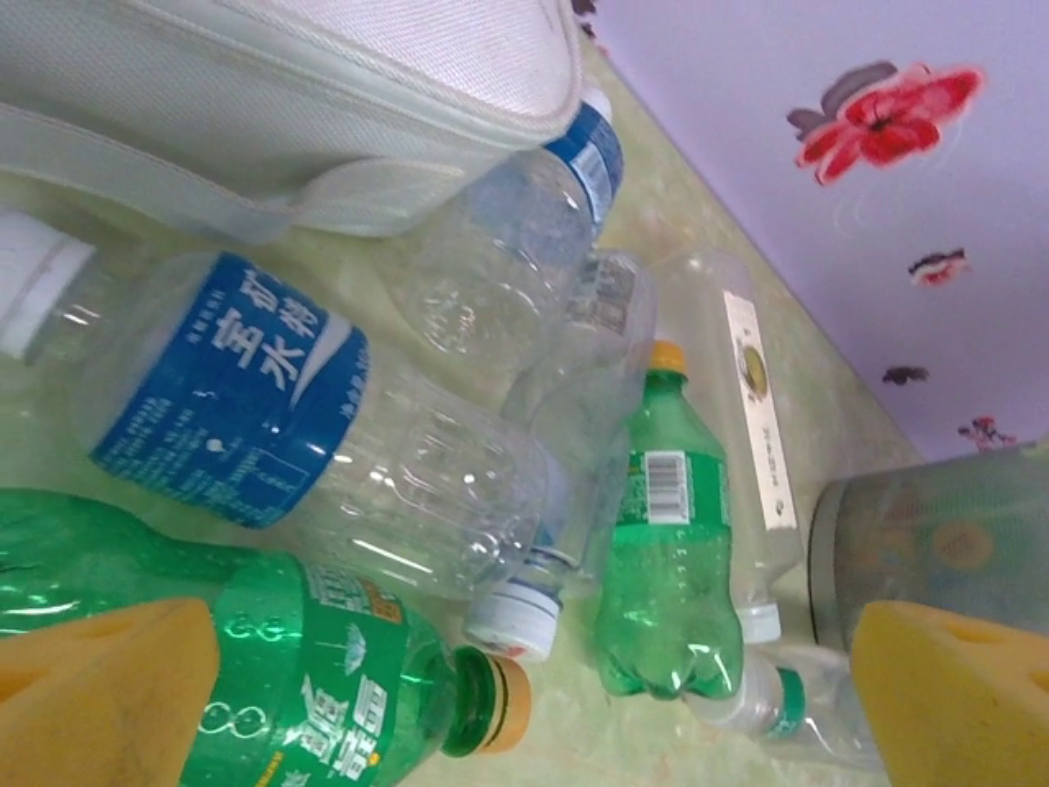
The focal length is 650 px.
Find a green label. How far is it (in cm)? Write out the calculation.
Pixel: (676, 487)
Edges: (673, 523), (679, 451)
Size in the image = √((679 - 673)² + (523 - 451)²) = 72 px
Physical size ≈ 3.1 cm
Depth = focal length × physical size / size in the image = 650 × 3.1 / 72 = 28.0 cm
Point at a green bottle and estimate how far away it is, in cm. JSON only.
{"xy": [667, 623], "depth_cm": 25.7}
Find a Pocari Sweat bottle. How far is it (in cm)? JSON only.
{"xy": [205, 384], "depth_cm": 14.3}
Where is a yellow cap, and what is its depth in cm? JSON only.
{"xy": [667, 356], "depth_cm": 31.4}
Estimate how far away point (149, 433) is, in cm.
14.2
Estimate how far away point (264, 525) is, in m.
0.17
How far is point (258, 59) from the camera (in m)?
0.15
